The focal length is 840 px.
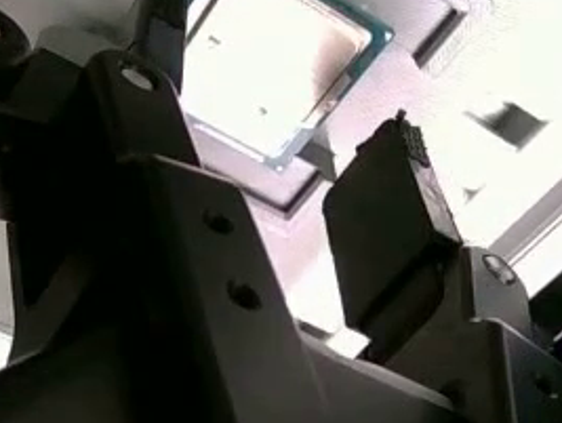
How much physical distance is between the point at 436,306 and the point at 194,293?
5.7 cm

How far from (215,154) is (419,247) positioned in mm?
56

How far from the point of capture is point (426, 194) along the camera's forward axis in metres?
0.144

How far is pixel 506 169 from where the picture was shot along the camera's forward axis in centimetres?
20.3

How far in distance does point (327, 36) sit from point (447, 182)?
62 mm

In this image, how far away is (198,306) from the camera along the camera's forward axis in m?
0.079

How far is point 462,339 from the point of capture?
11.3 centimetres

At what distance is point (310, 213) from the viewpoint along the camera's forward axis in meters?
0.199

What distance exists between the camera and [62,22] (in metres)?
0.165

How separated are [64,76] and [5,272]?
10.1 centimetres

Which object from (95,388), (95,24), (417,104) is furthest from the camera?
(417,104)

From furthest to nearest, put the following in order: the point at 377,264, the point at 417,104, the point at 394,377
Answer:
the point at 417,104 → the point at 377,264 → the point at 394,377

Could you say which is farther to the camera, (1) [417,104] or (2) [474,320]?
(1) [417,104]

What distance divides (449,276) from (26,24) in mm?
96

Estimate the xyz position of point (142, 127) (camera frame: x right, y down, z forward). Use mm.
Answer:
(-18, -11, 105)

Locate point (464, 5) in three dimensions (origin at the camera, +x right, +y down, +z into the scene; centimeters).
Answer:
(3.3, -3.7, 15.7)

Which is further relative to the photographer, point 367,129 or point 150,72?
point 367,129

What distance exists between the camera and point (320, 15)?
15.5 cm

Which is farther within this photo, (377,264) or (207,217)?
(377,264)

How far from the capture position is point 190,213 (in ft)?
0.299

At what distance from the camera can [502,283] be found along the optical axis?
0.129m

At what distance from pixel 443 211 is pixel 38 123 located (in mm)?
69

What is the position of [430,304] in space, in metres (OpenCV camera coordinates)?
(0.023, 0.014, 0.129)
